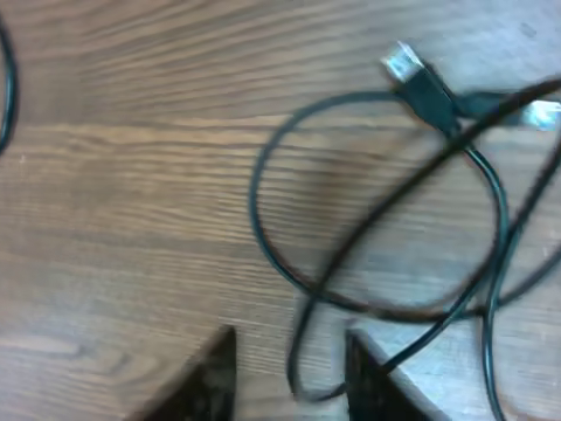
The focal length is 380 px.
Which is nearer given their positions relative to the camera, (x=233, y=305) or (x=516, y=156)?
(x=516, y=156)

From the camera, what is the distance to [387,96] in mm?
183

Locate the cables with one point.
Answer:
[457, 126]

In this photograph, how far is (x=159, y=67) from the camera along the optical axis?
216mm

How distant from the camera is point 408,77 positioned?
0.583 feet

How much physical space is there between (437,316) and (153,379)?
0.200 meters

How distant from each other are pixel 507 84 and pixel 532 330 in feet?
0.401

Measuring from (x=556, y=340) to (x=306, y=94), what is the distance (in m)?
0.178

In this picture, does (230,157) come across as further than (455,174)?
Yes

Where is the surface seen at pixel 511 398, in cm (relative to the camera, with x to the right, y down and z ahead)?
(12.5, 10.1, 19.8)

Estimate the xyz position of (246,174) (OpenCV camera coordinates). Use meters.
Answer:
(-0.019, -0.020, 0.215)

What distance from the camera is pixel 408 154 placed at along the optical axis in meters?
0.186

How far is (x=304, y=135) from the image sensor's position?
0.654 feet

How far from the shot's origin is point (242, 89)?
204mm

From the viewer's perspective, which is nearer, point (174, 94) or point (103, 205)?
point (174, 94)

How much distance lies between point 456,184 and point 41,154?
10.11 inches

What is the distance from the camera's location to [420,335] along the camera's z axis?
206 millimetres

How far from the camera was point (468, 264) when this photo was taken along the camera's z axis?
0.189 metres
